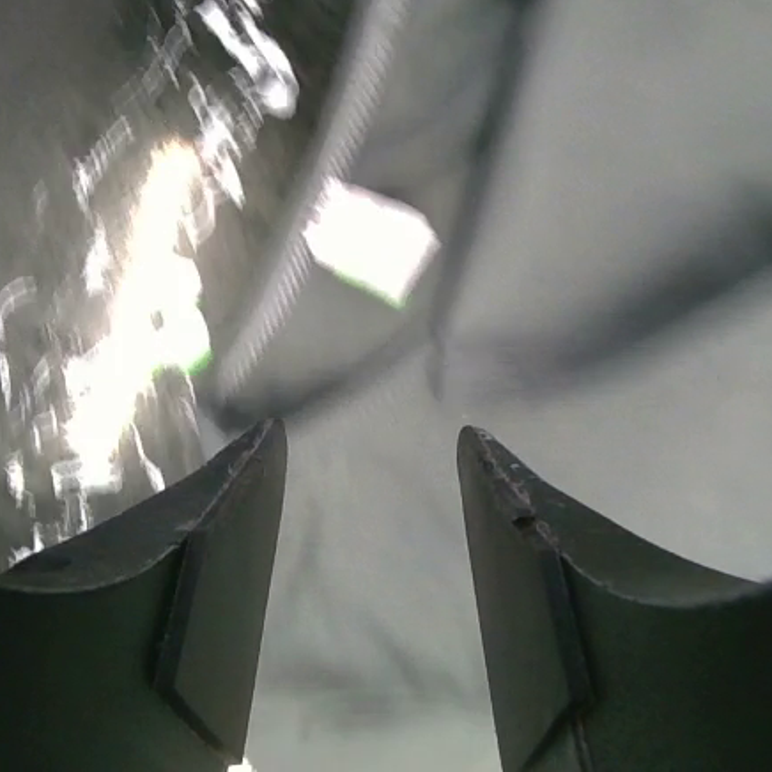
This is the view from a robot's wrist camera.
Input: What forward distance along the gripper's axis separates the fingertips from the white label in inches? Just the number.
Output: 3.2
Input: Does the direction the gripper faces take it within 0.9 inches of the white label?
Output: yes
